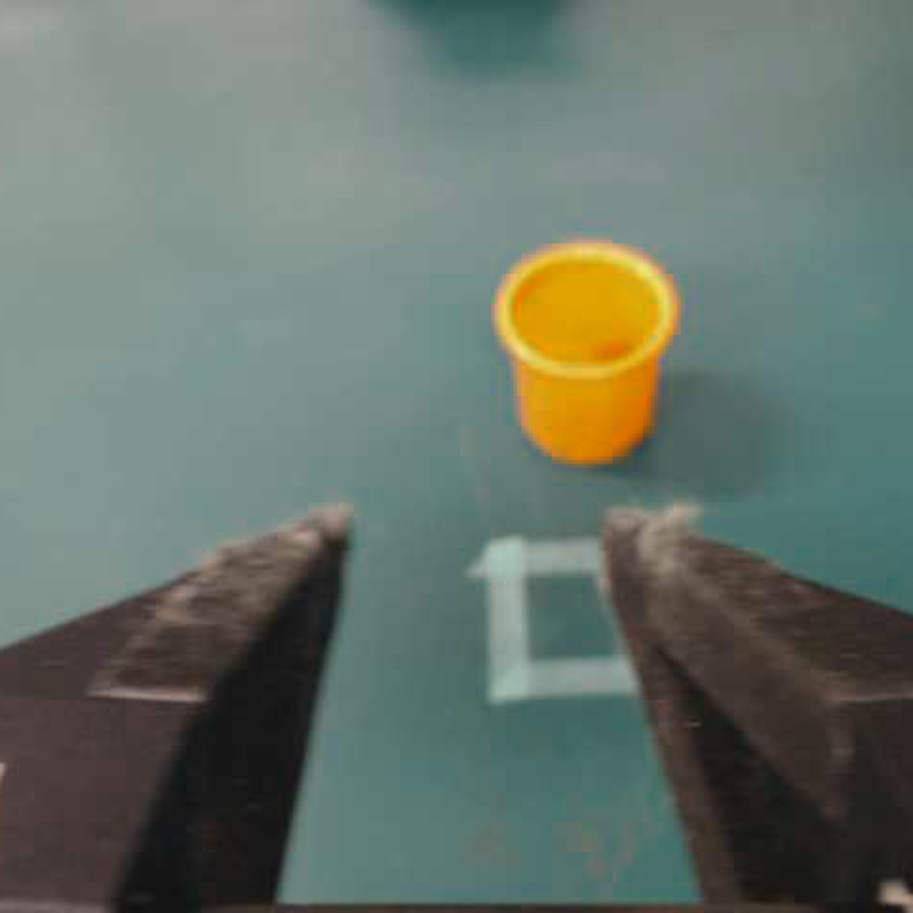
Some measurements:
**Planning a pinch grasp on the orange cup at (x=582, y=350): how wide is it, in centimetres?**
The orange cup at (x=582, y=350): about 5.6 cm.

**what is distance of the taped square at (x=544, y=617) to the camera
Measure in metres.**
It's 0.408 m away.

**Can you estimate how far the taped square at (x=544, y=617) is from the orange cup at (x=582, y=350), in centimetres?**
Close to 10.2 cm.

